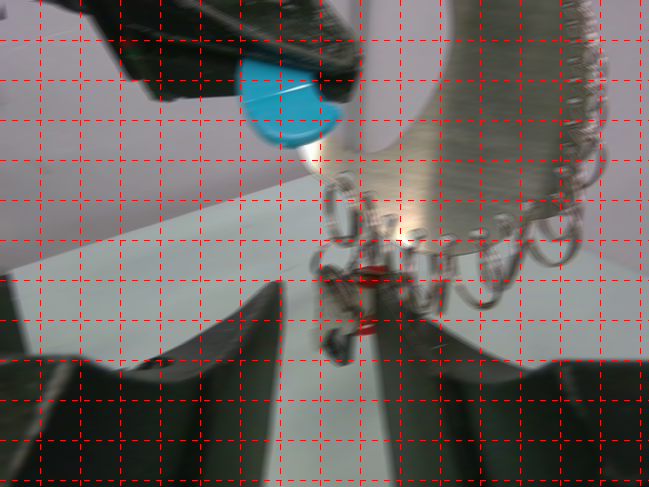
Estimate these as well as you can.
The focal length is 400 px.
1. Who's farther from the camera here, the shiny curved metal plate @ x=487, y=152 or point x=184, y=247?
Point x=184, y=247
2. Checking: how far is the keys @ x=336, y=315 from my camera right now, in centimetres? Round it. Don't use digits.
Fifteen centimetres
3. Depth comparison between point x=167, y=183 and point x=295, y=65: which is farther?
Point x=167, y=183
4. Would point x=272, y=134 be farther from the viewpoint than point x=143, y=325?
No
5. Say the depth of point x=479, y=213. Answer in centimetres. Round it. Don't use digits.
Twelve centimetres
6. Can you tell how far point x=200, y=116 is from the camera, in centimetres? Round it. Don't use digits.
Sixty-nine centimetres
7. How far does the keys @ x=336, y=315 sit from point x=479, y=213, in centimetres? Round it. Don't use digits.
Six centimetres
